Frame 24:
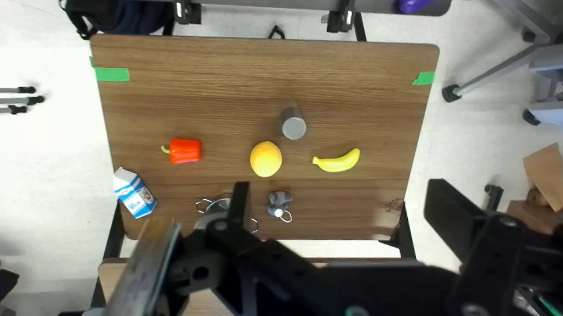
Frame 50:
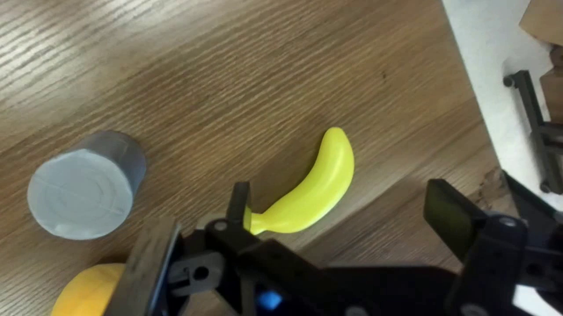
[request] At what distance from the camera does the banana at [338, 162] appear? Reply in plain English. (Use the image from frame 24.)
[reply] The distance between the lens and the banana at [338, 162] is 67.1cm.
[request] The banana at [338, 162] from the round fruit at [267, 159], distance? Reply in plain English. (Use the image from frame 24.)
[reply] Straight-line distance, the banana at [338, 162] to the round fruit at [267, 159]: 15.4cm.
